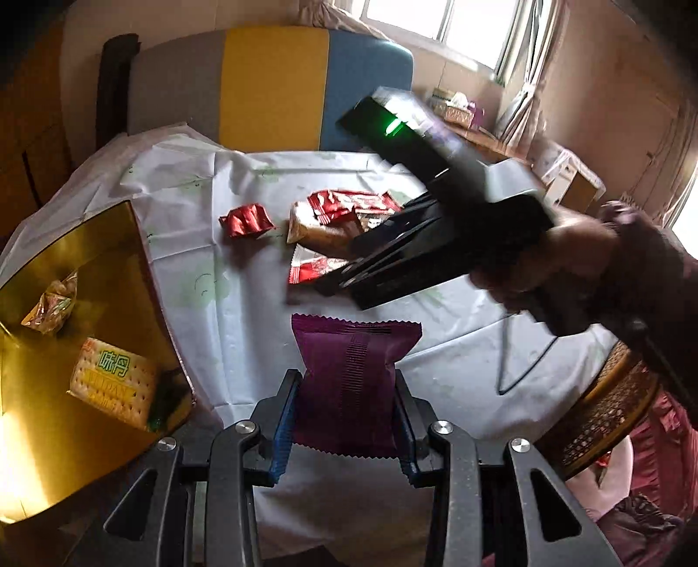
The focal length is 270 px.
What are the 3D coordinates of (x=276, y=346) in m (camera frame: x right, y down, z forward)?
(-0.051, 0.032, 0.203)

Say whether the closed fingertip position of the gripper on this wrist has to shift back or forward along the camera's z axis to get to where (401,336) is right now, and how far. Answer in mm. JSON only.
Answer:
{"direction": "back", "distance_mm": 23}

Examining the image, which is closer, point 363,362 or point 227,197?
point 363,362

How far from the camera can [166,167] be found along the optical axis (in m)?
0.361

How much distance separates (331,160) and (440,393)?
428mm

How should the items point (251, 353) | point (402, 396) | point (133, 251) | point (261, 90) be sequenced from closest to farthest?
1. point (402, 396)
2. point (251, 353)
3. point (133, 251)
4. point (261, 90)

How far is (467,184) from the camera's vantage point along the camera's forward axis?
0.349ft

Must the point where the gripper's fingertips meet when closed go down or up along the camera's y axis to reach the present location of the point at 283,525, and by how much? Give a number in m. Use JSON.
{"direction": "down", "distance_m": 0.106}

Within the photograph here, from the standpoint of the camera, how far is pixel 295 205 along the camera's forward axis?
28.6 cm

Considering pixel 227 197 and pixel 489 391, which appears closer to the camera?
pixel 489 391

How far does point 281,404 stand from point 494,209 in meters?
0.122

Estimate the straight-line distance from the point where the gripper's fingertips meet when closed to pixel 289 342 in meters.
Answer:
0.086

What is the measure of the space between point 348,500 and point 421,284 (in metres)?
0.145

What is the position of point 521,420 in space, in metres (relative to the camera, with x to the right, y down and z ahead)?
(0.168, 0.109, 0.194)

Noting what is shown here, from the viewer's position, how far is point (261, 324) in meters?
0.213

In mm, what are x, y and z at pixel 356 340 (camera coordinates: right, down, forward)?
(5, 14, 105)

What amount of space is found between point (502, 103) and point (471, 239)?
1982 mm

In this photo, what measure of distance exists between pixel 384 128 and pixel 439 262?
7.1cm

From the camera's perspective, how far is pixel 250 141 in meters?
0.800

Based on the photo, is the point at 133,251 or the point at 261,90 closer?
the point at 133,251

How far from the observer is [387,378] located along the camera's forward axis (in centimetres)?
10.0

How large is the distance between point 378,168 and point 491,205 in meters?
0.414

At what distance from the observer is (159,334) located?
18.7 centimetres

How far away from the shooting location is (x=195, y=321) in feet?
0.658

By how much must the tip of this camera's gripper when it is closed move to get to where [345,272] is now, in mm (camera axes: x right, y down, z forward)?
(2, -58, 58)

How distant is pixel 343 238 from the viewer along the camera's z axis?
27.3 cm

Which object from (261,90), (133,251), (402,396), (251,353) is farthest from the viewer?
(261,90)
